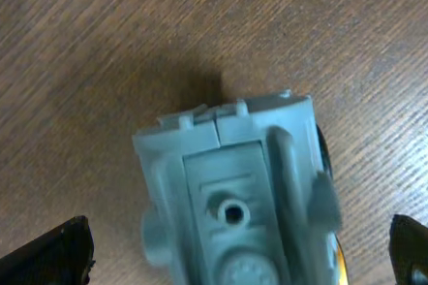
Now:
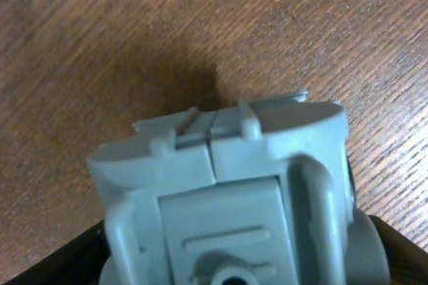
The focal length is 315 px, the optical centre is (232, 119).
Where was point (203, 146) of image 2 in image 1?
[212, 122]
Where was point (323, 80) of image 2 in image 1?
[310, 84]
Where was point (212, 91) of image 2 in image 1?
[219, 93]
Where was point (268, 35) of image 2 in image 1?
[264, 47]
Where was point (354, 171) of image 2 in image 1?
[336, 158]
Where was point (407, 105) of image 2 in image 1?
[379, 105]
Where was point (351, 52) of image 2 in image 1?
[332, 61]
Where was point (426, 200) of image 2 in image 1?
[398, 184]
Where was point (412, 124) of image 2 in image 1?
[384, 121]
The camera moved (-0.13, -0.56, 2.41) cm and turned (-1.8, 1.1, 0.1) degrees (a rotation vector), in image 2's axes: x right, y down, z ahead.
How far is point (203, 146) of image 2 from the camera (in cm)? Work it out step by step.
In image 1: (212, 122)
Lens distortion: small
With the camera's turn undone = (212, 122) rotated by (1.8, -1.1, -0.1) degrees = (206, 112)
Parallax in y = 112 - 146 = -34 px
Pixels from centre = 112 - 119 = -7 px
Depth = (focal length × move down - pixels from centre × move ahead) / parallax = (315 × (-0.56) - (-7) × 2.41) / (-34) = (-176.4 - (-16.87)) / (-34) = -159.53 / (-34) = 4.7 cm
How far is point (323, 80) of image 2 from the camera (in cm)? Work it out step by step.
In image 1: (310, 84)
Lens distortion: small
With the camera's turn undone = (310, 84) rotated by (1.8, -1.1, -0.1) degrees = (304, 74)
Parallax in x = 304 - 323 = -19 px
Pixels from centre = 304 - 232 = 72 px
Depth = (focal length × move right - pixels from centre × move ahead) / parallax = (315 × (-0.13) - 72 × 2.41) / (-19) = (-40.95 - 173.52) / (-19) = -214.47 / (-19) = 11.3 cm
